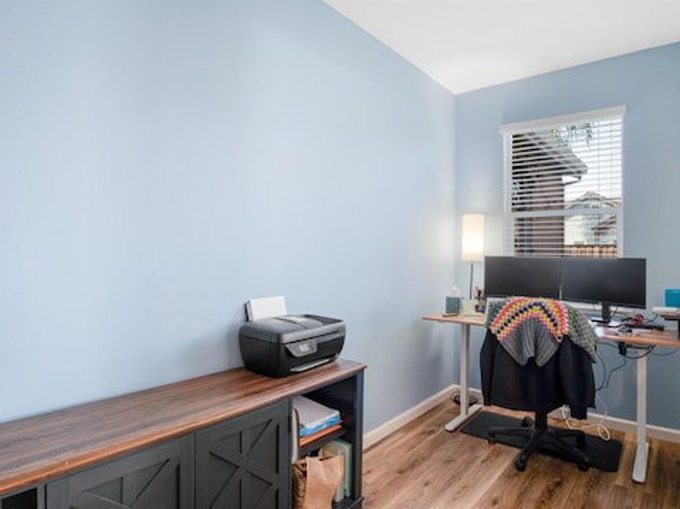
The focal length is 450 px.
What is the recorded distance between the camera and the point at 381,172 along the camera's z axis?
3066 millimetres

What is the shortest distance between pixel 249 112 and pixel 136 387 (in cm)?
132

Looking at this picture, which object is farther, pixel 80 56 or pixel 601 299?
pixel 601 299

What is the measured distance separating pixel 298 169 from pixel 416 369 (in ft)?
6.17

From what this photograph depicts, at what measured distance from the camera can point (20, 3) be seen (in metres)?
1.48

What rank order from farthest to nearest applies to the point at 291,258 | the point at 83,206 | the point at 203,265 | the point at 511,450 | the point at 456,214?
the point at 456,214, the point at 511,450, the point at 291,258, the point at 203,265, the point at 83,206

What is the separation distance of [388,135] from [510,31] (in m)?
1.01

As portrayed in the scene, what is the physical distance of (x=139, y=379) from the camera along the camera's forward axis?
1763 millimetres

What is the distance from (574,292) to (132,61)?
2.90 meters

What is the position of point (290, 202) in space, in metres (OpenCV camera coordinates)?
(-0.26, -0.28, 2.39)

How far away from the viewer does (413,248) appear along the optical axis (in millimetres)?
3400

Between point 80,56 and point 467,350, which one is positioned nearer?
point 80,56

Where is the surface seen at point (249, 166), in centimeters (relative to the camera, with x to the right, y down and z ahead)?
(-44, -42, 218)

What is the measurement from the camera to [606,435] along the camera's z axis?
3.05m

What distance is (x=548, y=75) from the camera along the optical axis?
350 centimetres

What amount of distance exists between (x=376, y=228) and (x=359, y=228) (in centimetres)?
19

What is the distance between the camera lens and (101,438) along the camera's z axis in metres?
1.30

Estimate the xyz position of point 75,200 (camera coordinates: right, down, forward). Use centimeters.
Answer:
(-92, -19, 159)

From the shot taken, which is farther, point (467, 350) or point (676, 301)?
point (467, 350)

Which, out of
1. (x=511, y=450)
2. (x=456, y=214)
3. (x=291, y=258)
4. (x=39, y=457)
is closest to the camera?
(x=39, y=457)

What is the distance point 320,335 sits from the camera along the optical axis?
2.03 metres

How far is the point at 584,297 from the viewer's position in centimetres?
296

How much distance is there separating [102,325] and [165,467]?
0.58 metres
